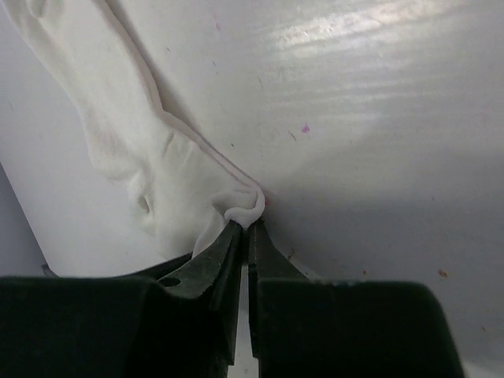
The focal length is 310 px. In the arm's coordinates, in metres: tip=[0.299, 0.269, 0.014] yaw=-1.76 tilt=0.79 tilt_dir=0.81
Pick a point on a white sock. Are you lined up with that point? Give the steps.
White sock: pixel (186, 190)
Spot straight below the gripper: (247, 225)
Offset right in the picture ≈ -0.051 m
Offset up in the picture ≈ 0.000 m
Picture right, in the arm's axes = (cos(yaw), sin(yaw)) = (cos(-1.76), sin(-1.76)) = (-0.188, -0.982)
Picture up, in the arm's axes = (-sin(yaw), cos(yaw)) = (0.982, -0.188)
Move = offset right · picture right + offset up · picture up = -0.051 · (-0.188, -0.982) + 0.000 · (0.982, -0.188) = (0.010, 0.050) m
Goal = tip + move = (0.299, 0.269) + (0.010, 0.050) = (0.309, 0.319) m
Distance to move = √(0.010² + 0.050²) = 0.051 m
Lined up (within 0.02 m)? 0.051 ≥ 0.02, so no
